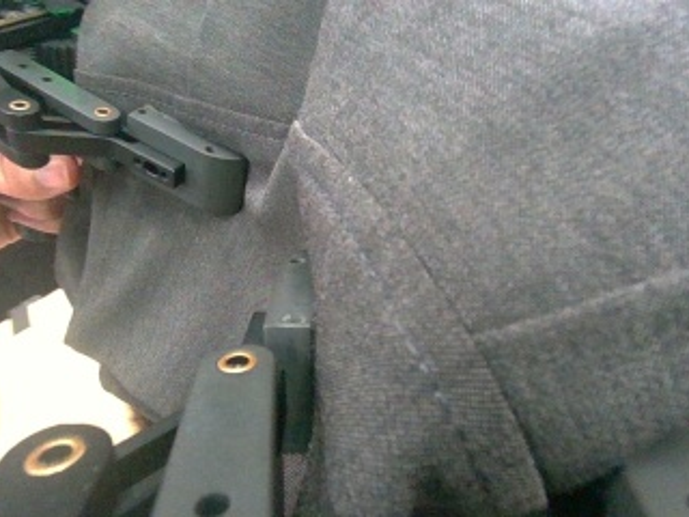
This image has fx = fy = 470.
(1) In this photo, does the grey cloth at (539, 194) lie less than 4 cm from the point the shot was taken from? (yes/no)
Solution: No.
(2) Tell me the distance from the camera to pixel (233, 134). Give it in cm. Answer in a sentence.
Solution: The image puts pixel (233, 134) at a depth of 15.4 cm.
(3) Next: pixel (169, 294) or pixel (608, 472), which is closer to the camera? Answer in a sentence.
Solution: Out of pixel (169, 294) and pixel (608, 472), closest to the camera is pixel (608, 472).
